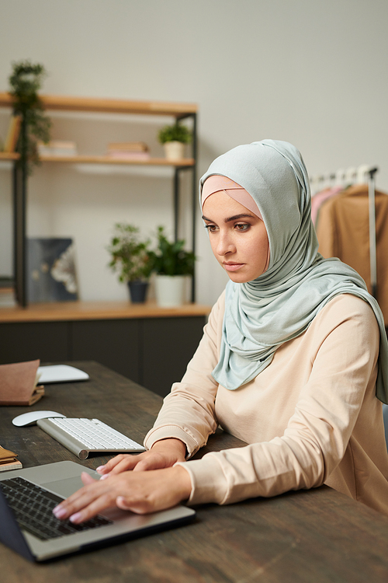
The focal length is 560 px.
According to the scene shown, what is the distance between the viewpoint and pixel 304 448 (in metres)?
0.93

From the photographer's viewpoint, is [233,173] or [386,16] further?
[386,16]

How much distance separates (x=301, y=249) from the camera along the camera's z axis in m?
1.21

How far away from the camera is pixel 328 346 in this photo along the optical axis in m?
1.03

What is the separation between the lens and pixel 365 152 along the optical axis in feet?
14.0

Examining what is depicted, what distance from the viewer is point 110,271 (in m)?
3.75

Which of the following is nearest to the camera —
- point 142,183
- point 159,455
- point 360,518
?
point 360,518

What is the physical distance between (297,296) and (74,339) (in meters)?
2.21

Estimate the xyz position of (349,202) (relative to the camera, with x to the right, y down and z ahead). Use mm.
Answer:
(883, -505, 3174)

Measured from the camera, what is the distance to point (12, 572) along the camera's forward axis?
68 cm

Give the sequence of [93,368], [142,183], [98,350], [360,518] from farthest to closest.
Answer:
[142,183]
[98,350]
[93,368]
[360,518]

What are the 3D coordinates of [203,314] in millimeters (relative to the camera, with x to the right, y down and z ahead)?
(59, 139, 3387)

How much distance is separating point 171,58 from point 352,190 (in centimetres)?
154

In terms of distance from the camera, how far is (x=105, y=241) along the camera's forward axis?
147 inches

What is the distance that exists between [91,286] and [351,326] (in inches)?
114

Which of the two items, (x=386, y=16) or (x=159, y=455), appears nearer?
(x=159, y=455)

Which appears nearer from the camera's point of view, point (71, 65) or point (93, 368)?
point (93, 368)

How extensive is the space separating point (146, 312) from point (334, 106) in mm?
2195

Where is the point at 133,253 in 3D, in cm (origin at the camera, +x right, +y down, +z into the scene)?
(-37, -24, 347)

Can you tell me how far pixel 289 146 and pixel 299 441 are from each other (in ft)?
2.09

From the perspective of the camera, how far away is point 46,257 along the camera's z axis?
3607 millimetres

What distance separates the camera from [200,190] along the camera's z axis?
1255mm

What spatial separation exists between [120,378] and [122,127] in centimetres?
233
